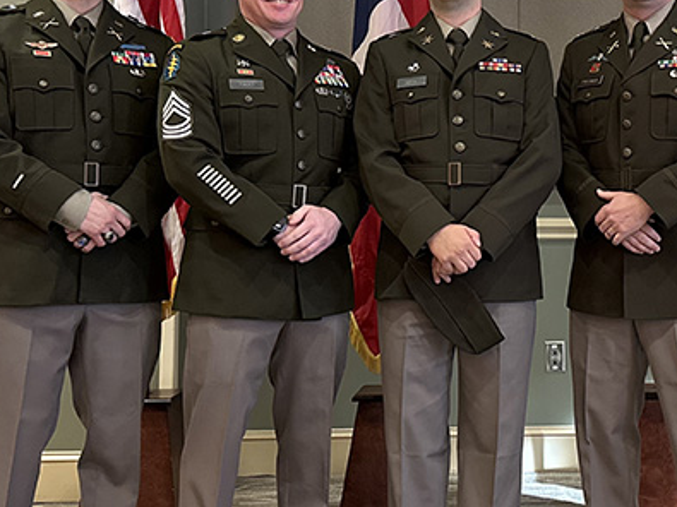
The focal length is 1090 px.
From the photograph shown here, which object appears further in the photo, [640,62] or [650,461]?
[650,461]

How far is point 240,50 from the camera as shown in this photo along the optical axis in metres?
2.63

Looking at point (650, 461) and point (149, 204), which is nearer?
point (149, 204)

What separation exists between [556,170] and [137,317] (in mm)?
1075

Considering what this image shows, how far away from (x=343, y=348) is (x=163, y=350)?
5.00ft

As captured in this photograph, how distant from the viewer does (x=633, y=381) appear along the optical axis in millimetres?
2608

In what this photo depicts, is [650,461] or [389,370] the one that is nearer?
[389,370]

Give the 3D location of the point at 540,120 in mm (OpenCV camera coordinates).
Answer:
(489, -322, 2589)

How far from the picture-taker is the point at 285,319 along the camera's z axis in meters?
2.55

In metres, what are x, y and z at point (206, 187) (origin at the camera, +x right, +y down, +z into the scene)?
(-0.29, -0.15, 2.48)

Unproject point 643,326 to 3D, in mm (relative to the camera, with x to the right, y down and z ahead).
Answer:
(727, 175, 2538)

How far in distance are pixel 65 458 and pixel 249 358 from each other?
5.61ft

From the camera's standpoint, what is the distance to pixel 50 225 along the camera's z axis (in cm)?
257

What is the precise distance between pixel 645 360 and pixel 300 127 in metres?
1.01

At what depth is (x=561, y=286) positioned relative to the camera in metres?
4.27

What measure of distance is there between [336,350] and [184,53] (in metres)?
0.80

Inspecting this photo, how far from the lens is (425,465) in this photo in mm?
2599

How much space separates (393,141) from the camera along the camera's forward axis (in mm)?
2608

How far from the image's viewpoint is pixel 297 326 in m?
2.63

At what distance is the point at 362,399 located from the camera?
3.32 metres

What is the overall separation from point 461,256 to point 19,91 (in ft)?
3.59
